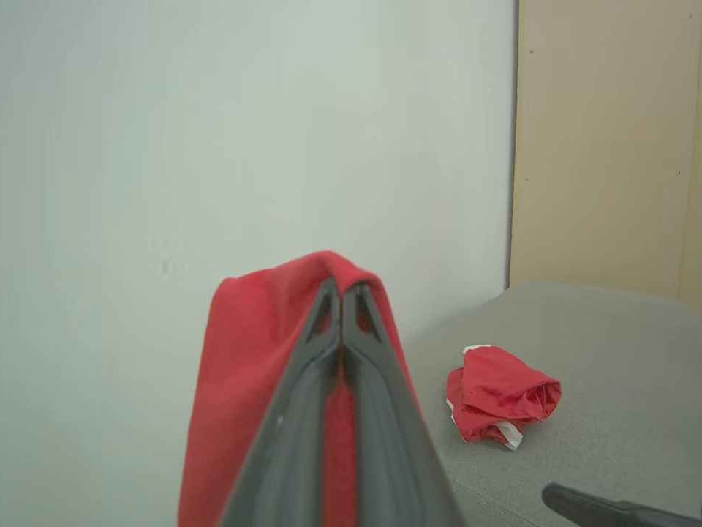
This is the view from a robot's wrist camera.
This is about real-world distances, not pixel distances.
Any idea how far pixel (44, 149) is from pixel (97, 167)? Tell me briefly.
approx 0.054 m
Pixel (97, 167) and pixel (4, 189): which is further from the camera? Tell me briefly.
It would be pixel (97, 167).
Depth estimate for pixel (53, 163), please. Tell me briefly.
Depth: 0.381 m.
Please tell me the depth of pixel (129, 374) as seen from the camera. Tell me briefly.
0.460 m, roughly.
quick q: pixel (44, 149) under 0.17 m from the cam?
No
how far is pixel (150, 493) from pixel (52, 408) in real life
Tell me briefly.
My estimate is 0.207 m.
